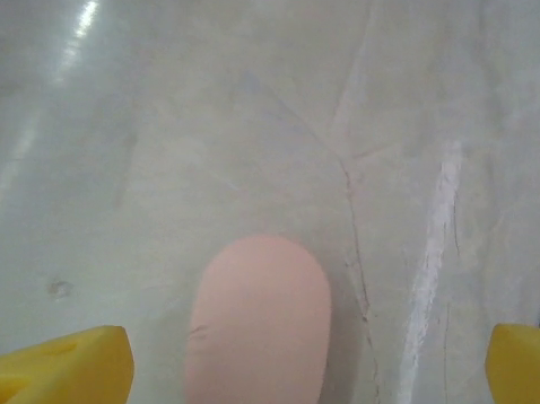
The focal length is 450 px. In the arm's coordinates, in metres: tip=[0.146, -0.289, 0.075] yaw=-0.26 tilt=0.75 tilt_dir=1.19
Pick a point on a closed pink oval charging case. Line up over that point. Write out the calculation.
Closed pink oval charging case: pixel (258, 340)
Going straight down, the gripper lands at: (294, 341)
Offset right in the image ~ -0.010 m
Offset up in the image ~ 0.000 m
Image right, in the arm's axes = (cos(yaw), sin(yaw)) = (cos(-0.26), sin(-0.26)) = (0.966, -0.257)
Image up, in the arm's axes = (-sin(yaw), cos(yaw)) = (0.257, 0.966)
Move = offset right * image right + offset up * image up = -0.010 * (0.966, -0.257) + 0.000 * (0.257, 0.966) = (-0.010, 0.003) m
Target = tip + move = (0.146, -0.289) + (-0.010, 0.003) = (0.136, -0.286) m
Length of the move = sqrt((-0.010)**2 + 0.003**2) = 0.010 m
Already lined up (within 0.02 m)? 0.010 < 0.02, so yes
